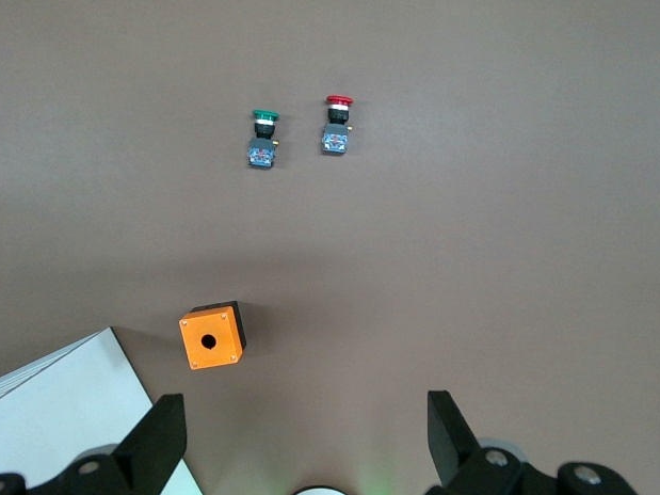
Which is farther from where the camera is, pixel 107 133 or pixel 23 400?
pixel 107 133

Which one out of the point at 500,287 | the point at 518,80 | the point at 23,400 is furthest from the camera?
the point at 500,287

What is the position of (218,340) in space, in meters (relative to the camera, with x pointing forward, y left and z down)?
(0.598, 0.162, 0.135)

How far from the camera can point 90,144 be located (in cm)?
61.8

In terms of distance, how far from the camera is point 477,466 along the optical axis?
102 mm

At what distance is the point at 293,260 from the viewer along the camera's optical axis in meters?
0.641

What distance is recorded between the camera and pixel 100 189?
24.75 inches

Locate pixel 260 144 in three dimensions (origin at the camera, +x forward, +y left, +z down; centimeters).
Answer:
(58.9, 9.9, -14.7)

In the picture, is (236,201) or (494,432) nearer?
(236,201)

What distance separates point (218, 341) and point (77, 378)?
0.183 metres

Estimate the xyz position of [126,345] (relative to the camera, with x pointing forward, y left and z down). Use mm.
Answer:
(666, 330, 158)

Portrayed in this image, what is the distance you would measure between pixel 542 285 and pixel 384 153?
0.322 m

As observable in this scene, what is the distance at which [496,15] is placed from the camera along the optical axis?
1.893ft

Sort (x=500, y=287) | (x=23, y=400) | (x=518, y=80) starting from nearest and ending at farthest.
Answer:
(x=23, y=400) < (x=518, y=80) < (x=500, y=287)

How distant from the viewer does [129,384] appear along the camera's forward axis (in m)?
0.641

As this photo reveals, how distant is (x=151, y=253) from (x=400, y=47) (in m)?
0.483

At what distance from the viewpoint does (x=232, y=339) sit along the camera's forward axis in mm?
599

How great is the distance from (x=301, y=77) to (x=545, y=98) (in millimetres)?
357

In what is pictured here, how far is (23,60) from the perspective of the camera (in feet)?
1.969

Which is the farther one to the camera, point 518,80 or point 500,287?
point 500,287

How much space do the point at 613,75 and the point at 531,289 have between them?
33.3 cm

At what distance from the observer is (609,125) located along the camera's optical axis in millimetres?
598

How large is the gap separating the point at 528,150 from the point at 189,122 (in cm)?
50.4
